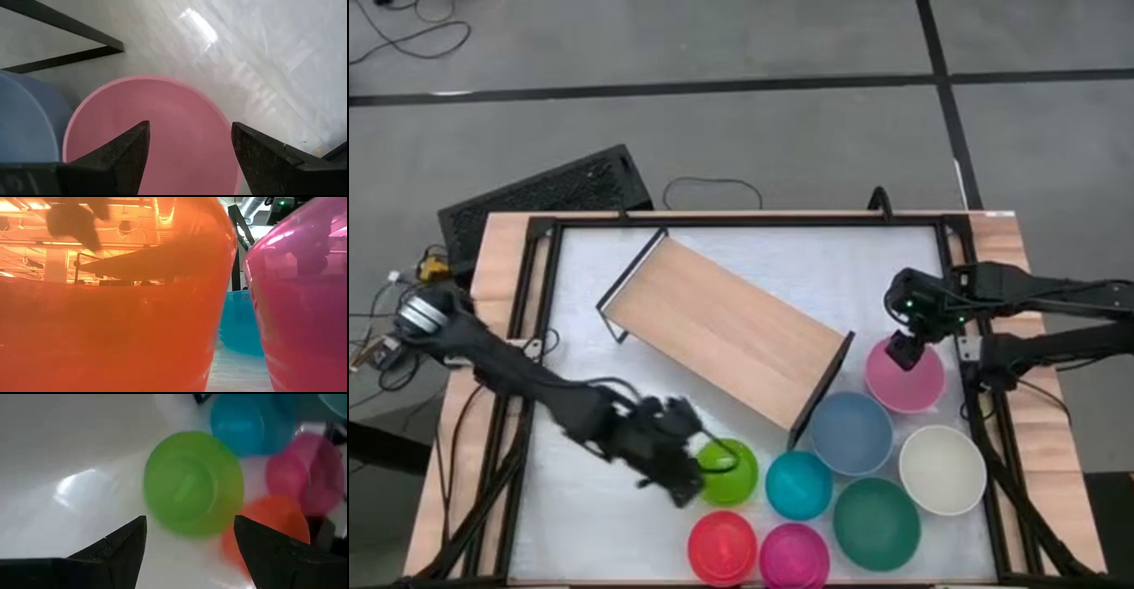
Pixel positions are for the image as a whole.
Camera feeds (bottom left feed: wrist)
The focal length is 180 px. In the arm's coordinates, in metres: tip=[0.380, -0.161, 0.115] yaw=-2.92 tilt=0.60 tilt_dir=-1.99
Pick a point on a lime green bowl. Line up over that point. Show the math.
Lime green bowl: pixel (193, 483)
Spot straight below the gripper: (147, 519)
Offset right in the picture ≈ 0.061 m
Offset up in the picture ≈ 0.049 m
Picture right, in the arm's axes = (cos(yaw), sin(yaw)) = (cos(-2.92), sin(-2.92)) = (-0.976, -0.220)
Picture up, in the arm's axes = (-sin(yaw), cos(yaw)) = (0.220, -0.976)
Move = offset right × picture right + offset up × picture up = 0.061 × (-0.976, -0.220) + 0.049 × (0.220, -0.976) = (-0.049, -0.061) m
Goal = tip + move = (0.380, -0.161) + (-0.049, -0.061) = (0.331, -0.222) m
Distance to move = √((-0.049)² + (-0.061)²) = 0.078 m
Lined up to begin with (within 0.02 m)? 0.078 ≥ 0.02, so no
